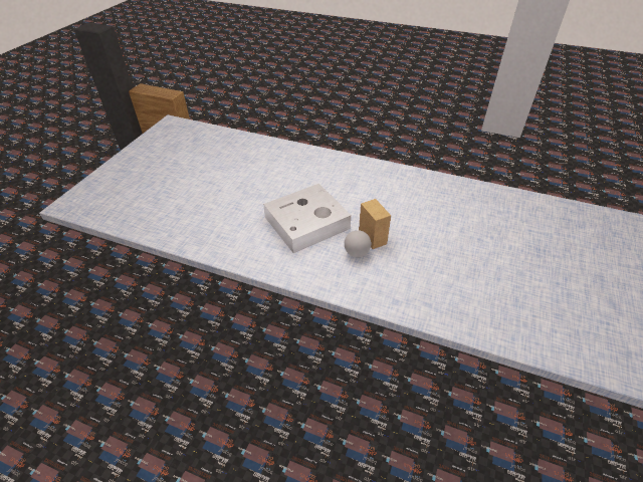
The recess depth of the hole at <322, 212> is 1.3 inches.
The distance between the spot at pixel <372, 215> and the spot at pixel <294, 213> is 9.1 inches.
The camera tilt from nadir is 45 degrees.
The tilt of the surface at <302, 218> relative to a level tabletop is 1 degree.
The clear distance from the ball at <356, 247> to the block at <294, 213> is 2.2 inches.
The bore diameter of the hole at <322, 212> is 2.0 inches.
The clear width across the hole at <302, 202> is 1.3 inches.
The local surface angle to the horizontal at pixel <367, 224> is 90 degrees.
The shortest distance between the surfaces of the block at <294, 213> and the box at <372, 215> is 1.1 inches.
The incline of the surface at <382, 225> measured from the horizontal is 90 degrees.
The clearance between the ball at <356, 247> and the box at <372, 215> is 0.4 inches.
